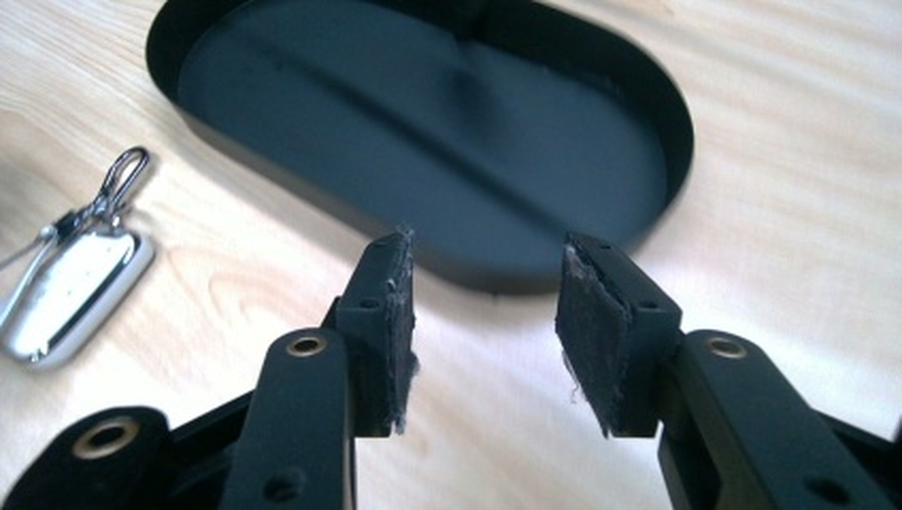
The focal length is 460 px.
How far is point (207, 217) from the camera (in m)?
0.229
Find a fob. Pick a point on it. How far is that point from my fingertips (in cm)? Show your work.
Where the fingertips would meet: at (486, 281), depth ≈ 11.2 cm
Fob: at (84, 281), depth ≈ 19.7 cm
Forward = object depth - fingertip depth = 19.7 - 11.2 = 8.5 cm
Right of the fingertips ≈ -16.6 cm
Down from the fingertips ≈ 0.5 cm
Distance = sqrt(forward^2 + right^2 + down^2) = sqrt(8.5^2 + (-16.6)^2 + 0.5^2) = 18.7 cm
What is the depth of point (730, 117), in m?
0.245
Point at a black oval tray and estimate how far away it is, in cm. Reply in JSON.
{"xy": [471, 122], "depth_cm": 24.7}
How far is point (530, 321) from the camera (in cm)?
19.7
